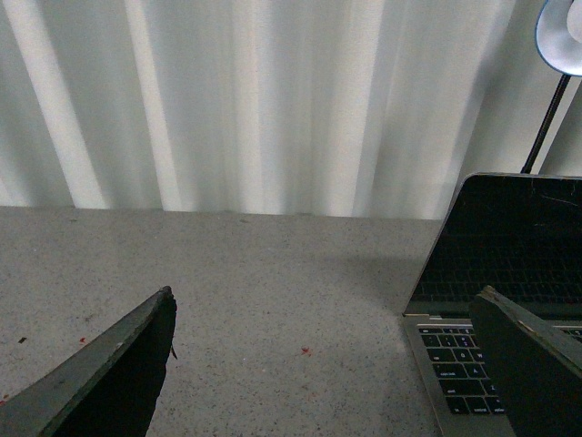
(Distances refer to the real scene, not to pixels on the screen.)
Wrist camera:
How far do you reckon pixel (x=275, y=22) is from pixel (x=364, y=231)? Roughly 33.8 centimetres in a straight line.
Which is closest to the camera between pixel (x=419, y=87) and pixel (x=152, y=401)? Should be pixel (x=152, y=401).
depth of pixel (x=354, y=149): It's roughly 56.8 centimetres from the lens.
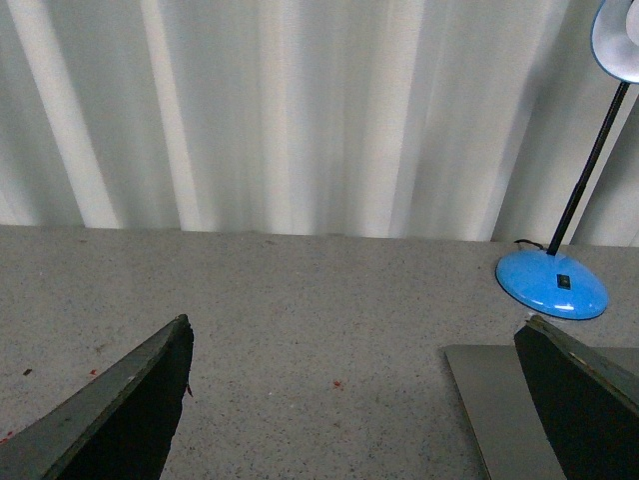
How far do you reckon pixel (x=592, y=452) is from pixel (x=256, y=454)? Roughly 30.3 centimetres in a straight line.
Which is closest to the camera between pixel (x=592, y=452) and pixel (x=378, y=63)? Should be pixel (x=592, y=452).
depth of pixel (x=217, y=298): It's roughly 49.8 centimetres from the lens.
